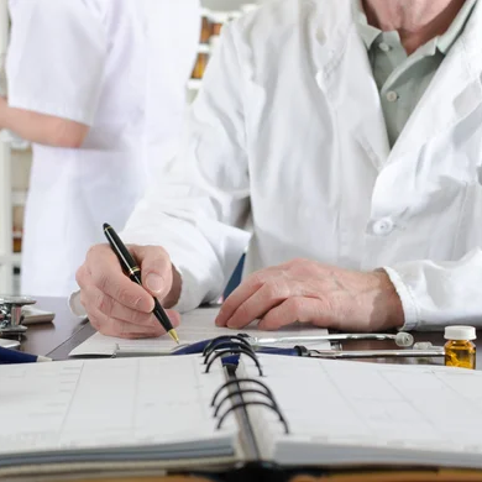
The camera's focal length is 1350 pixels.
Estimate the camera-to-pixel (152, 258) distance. Estimated at 1.30 m.
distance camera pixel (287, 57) Roughly 1.67 m.
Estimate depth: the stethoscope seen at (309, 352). Roughly 1.10 m from the viewpoint.
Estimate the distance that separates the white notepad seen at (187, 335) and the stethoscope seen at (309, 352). My estimate is 0.17 m.
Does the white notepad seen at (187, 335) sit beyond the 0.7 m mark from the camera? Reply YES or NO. YES.
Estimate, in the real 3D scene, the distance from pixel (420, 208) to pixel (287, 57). Estimated: 0.27 m.
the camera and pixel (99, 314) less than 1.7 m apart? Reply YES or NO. YES.
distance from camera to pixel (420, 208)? About 1.56 m.
